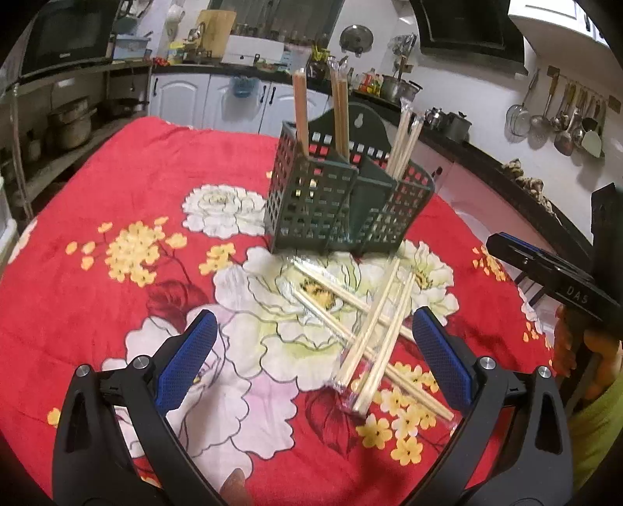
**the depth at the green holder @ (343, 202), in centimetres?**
The z-distance from the camera to the green holder @ (343, 202) is 23 centimetres.

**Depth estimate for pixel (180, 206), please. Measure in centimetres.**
The z-distance from the camera to pixel (180, 206) is 26 centimetres.

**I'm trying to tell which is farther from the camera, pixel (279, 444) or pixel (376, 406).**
Between pixel (279, 444) and pixel (376, 406), the object deeper in the scene is pixel (376, 406).

